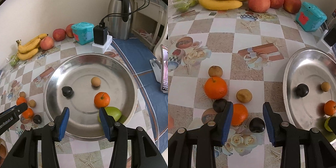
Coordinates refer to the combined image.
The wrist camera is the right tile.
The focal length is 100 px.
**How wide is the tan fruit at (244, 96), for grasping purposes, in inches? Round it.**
Around 1 in, I'd say.

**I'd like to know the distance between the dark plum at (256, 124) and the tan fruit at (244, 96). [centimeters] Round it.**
approx 5 cm

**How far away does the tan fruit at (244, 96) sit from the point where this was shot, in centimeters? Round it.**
Around 17 cm.

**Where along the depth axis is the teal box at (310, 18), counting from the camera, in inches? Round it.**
Somewhere near 9 in.

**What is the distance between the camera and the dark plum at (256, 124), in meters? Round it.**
Close to 0.15 m.

